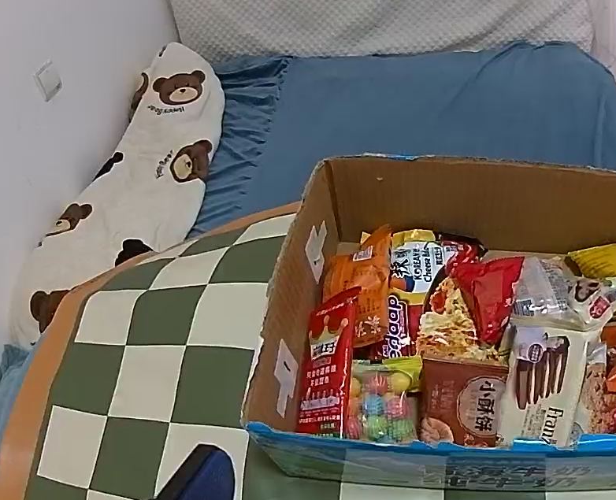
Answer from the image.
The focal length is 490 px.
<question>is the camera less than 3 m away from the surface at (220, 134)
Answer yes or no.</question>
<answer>Yes.</answer>
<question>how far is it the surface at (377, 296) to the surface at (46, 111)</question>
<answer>Roughly 1.12 m.</answer>
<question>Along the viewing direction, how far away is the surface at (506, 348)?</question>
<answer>Roughly 0.34 m.</answer>
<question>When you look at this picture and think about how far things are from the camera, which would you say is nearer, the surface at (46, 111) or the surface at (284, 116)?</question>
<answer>The surface at (46, 111).</answer>
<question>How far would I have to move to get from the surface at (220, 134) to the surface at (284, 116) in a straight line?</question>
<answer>Roughly 0.19 m.</answer>
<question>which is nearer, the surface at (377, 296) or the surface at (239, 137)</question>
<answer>The surface at (377, 296).</answer>
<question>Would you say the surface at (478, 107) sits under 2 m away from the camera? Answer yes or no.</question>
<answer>Yes.</answer>
